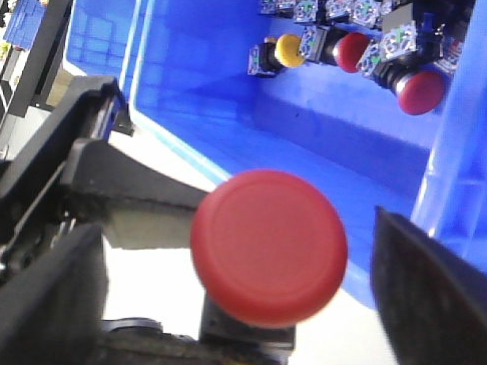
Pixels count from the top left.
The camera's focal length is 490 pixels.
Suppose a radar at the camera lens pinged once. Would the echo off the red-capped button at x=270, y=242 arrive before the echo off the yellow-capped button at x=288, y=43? yes
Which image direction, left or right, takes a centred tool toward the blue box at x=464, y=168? right
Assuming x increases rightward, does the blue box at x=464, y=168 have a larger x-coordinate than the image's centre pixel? yes
